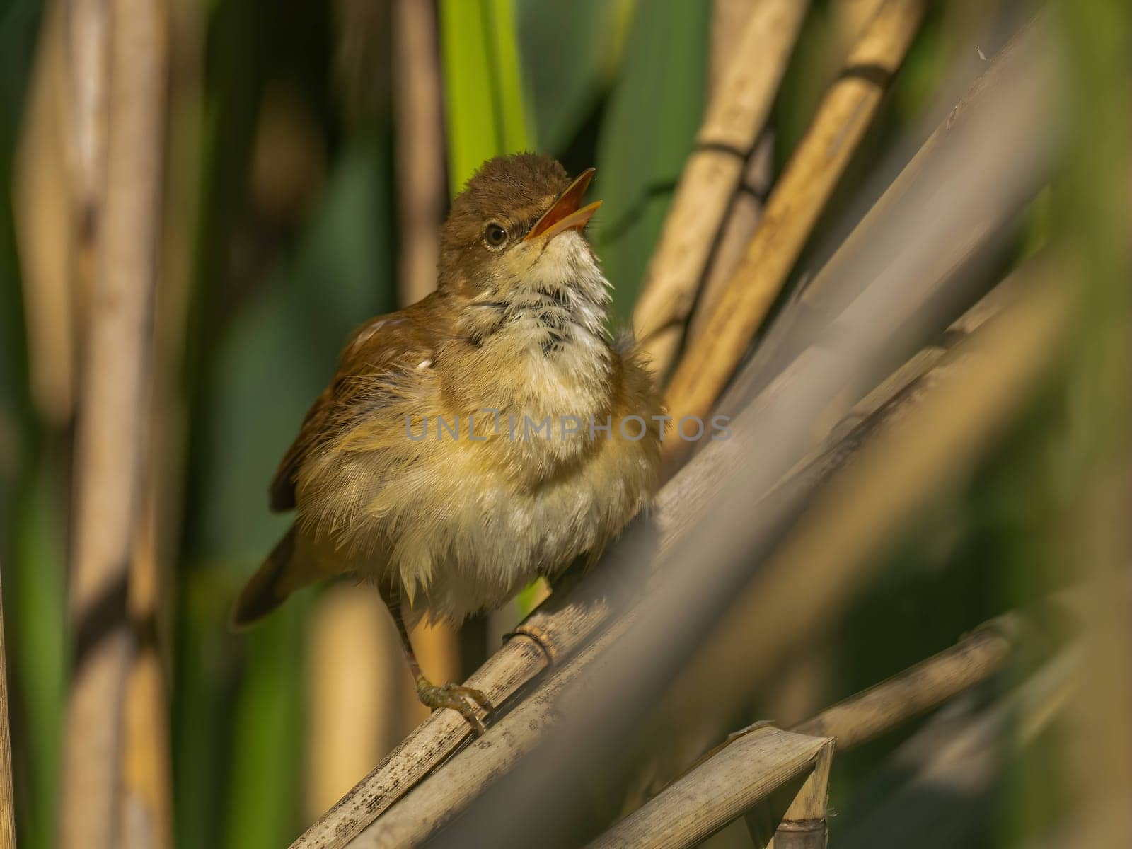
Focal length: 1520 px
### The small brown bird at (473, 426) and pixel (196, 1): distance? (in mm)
103

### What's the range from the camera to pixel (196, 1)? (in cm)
29.5

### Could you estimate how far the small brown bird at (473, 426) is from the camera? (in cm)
26.7

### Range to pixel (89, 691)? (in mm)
263

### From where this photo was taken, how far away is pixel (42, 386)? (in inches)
11.9

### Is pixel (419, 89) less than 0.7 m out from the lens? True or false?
True.

